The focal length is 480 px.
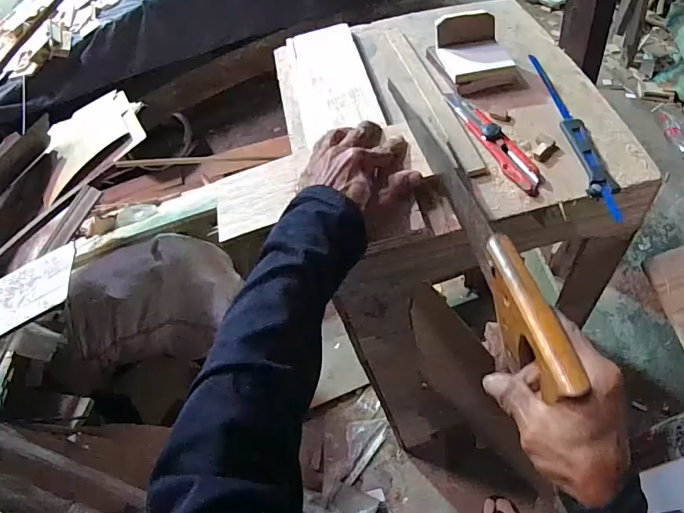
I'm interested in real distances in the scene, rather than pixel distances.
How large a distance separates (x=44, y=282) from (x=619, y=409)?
76.0cm

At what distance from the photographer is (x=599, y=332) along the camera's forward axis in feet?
4.234

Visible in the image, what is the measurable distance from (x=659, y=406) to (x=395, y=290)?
1.165 m

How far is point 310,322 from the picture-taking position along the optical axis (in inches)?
14.45

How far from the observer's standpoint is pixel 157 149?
74.60 inches

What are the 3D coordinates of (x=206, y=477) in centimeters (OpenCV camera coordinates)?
(-8.7, 13.1, 26.4)

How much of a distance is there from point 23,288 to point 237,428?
1.882 ft

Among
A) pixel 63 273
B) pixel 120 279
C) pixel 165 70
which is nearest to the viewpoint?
pixel 63 273

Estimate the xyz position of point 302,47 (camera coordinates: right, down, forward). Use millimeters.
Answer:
(-66, -309, 667)

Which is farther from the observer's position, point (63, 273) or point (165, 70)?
point (165, 70)

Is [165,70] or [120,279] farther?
[165,70]

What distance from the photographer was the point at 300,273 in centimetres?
37.2

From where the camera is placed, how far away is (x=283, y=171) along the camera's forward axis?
0.512 metres

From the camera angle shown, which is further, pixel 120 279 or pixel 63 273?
pixel 120 279

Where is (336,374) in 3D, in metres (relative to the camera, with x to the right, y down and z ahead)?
(-0.020, 0.346, 1.396)

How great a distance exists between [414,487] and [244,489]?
110.7cm

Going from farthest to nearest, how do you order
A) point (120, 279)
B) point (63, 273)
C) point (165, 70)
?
point (165, 70)
point (120, 279)
point (63, 273)

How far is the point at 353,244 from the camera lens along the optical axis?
0.421m

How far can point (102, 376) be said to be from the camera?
118.6 centimetres

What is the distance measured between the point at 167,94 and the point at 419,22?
1.532 meters

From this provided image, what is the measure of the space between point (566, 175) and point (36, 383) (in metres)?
1.199

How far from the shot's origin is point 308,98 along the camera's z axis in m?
0.591

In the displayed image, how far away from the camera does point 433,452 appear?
1.228 metres
